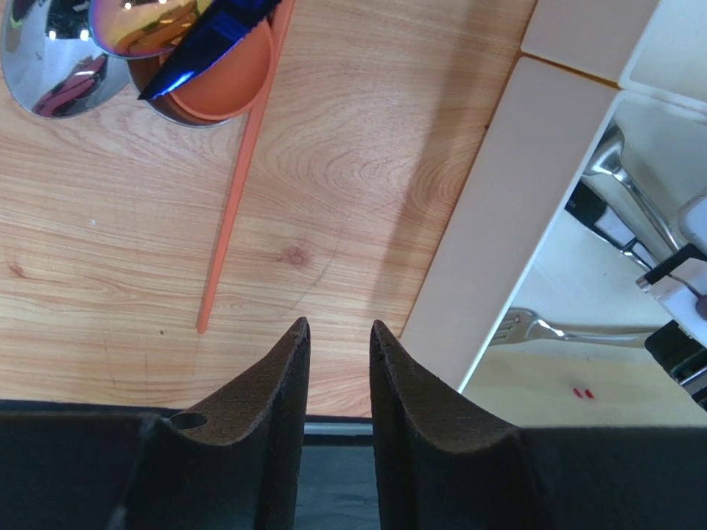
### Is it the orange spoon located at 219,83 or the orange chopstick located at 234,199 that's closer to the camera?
the orange spoon

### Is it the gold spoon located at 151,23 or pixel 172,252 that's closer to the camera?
the gold spoon located at 151,23

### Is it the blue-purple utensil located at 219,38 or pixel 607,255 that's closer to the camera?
the blue-purple utensil located at 219,38

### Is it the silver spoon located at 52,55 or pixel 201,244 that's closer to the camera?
the silver spoon located at 52,55

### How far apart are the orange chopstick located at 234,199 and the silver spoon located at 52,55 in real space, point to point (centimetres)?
8.7 centimetres

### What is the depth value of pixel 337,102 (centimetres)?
20.7 centimetres

